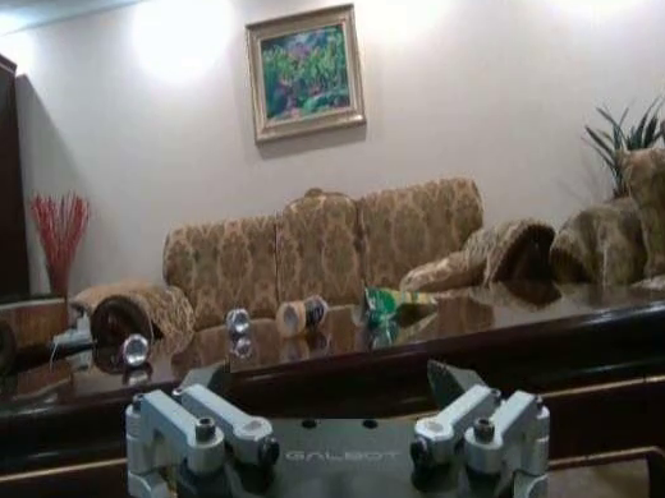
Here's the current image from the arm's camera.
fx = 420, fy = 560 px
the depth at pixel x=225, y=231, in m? 2.657 meters
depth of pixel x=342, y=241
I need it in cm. 259.9 centimeters
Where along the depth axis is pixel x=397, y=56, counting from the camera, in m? 2.948 meters
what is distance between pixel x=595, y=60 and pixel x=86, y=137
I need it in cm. 365.7 centimeters
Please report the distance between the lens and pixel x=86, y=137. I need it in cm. 297.0 centimeters
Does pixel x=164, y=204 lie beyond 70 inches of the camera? yes
